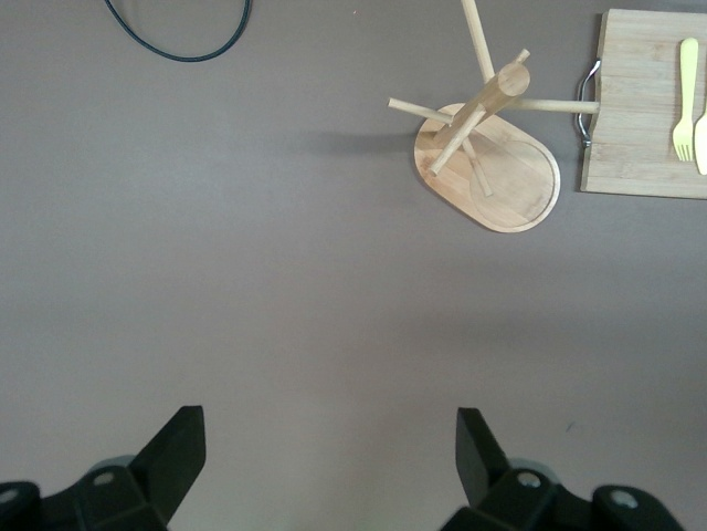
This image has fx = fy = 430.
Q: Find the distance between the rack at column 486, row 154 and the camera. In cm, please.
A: approx. 59.8 centimetres
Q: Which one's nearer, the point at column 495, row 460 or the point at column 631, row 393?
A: the point at column 495, row 460
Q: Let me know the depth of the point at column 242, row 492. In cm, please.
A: approx. 67.9 centimetres
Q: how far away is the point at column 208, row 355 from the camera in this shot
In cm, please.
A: approx. 64.9 centimetres
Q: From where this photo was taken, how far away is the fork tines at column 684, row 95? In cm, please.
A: approx. 57.3 centimetres
